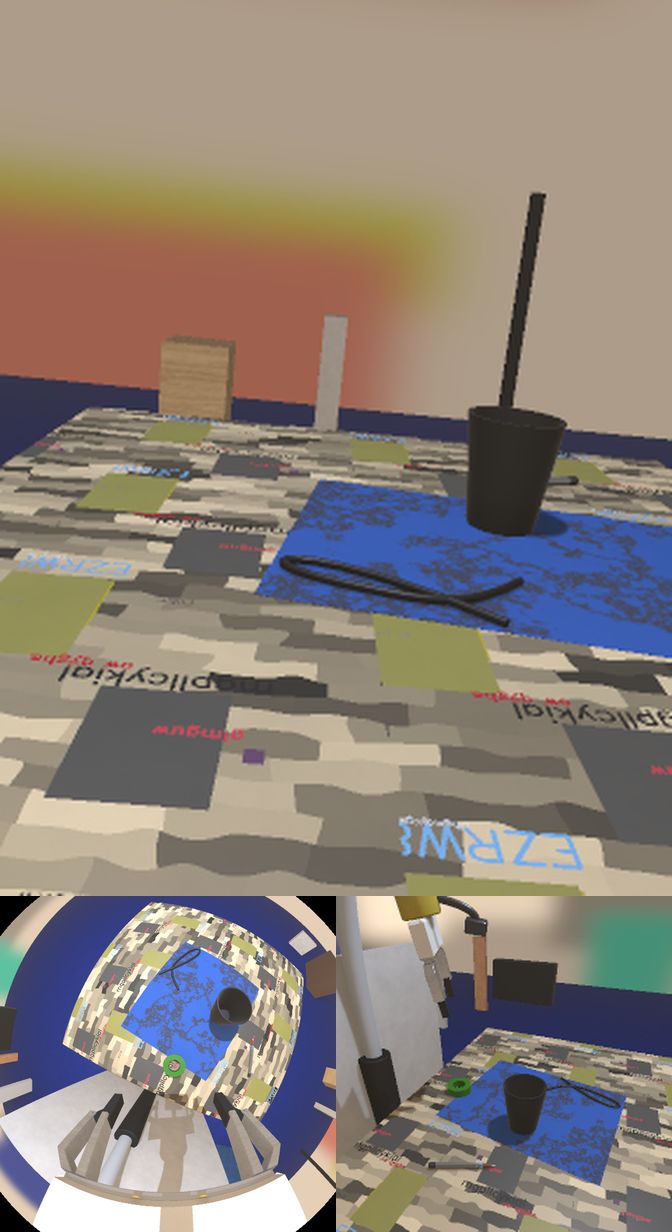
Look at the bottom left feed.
1. what is distance of the cup located at 231,1007 to the camera
Give it in inches.
Roughly 11.9 inches from the viewpoint.
2. Of the spot at pixel 267,1078 and the spot at pixel 199,1126, is the latter farther from the camera? Reply YES or NO.
YES
3. What's the range from the camera to the spot at pixel 217,1042 in inches?
The camera is 13.6 inches from the spot at pixel 217,1042.
4. If you stretched a string from the cup located at 231,1007 straight to the pencil located at 250,1059, how long would it be in inches?
About 6.3 inches, straight-line.
